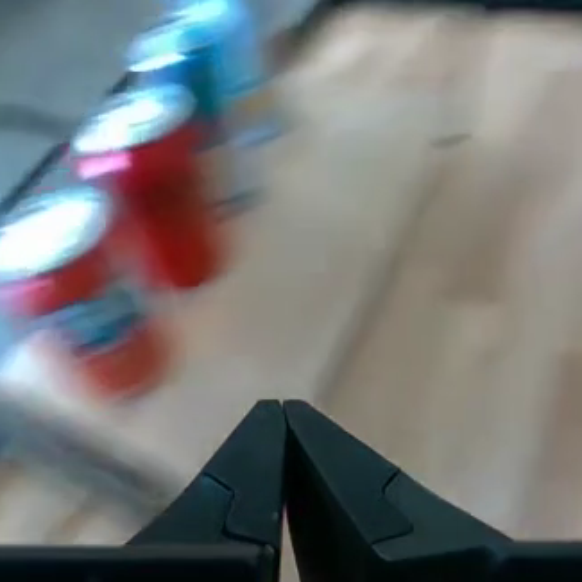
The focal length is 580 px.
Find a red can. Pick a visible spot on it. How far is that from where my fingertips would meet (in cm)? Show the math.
Where the fingertips would meet: pixel (285, 430), depth ≈ 11.0 cm
Red can: pixel (138, 142), depth ≈ 30.4 cm
Ahead = object depth − fingertip depth = 30.4 − 11.0 = 19.4 cm
Right of the fingertips ≈ -5.9 cm
Down from the fingertips ≈ -11.7 cm
Total distance = √(ahead² + right² + down²) = √(19.4² + (-5.9)² + (-11.7)²) = 23.4 cm
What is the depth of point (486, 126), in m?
0.51
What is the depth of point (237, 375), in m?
0.35
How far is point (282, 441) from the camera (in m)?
0.09
